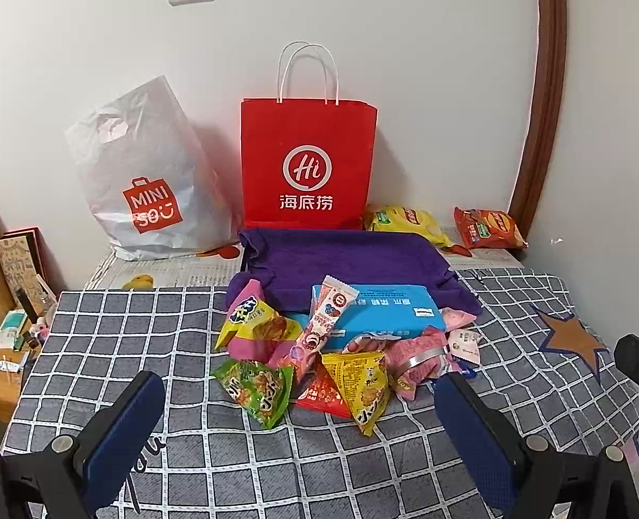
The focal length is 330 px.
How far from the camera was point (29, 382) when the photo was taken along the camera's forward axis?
0.26 metres

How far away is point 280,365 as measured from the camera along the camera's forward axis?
34.1 centimetres

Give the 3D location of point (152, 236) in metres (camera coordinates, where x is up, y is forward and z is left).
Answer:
(0.045, 0.518, 0.293)

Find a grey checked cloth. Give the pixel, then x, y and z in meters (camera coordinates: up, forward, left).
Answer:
[253,484], at (-0.194, 0.227, 0.055)

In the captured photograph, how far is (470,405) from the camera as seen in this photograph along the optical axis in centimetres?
8.0

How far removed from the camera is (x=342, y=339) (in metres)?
0.35

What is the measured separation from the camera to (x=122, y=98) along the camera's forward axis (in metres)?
0.36

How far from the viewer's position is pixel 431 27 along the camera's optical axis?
1.688 ft

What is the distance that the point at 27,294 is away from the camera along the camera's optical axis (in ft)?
1.99

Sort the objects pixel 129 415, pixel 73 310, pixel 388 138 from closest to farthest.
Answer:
pixel 129 415, pixel 73 310, pixel 388 138

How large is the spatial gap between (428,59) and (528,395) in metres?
0.63

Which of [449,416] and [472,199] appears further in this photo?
[472,199]

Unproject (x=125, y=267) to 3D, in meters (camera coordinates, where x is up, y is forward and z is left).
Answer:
(-0.010, 0.513, 0.350)

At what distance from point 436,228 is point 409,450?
20.01 inches

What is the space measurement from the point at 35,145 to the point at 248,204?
546mm

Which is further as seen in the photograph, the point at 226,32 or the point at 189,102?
the point at 189,102

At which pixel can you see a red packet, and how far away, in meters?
(321, 395), 0.304 meters

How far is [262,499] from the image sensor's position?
0.22m

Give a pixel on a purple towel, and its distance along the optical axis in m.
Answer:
(337, 258), 0.577 m

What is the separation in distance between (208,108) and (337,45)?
27.7cm
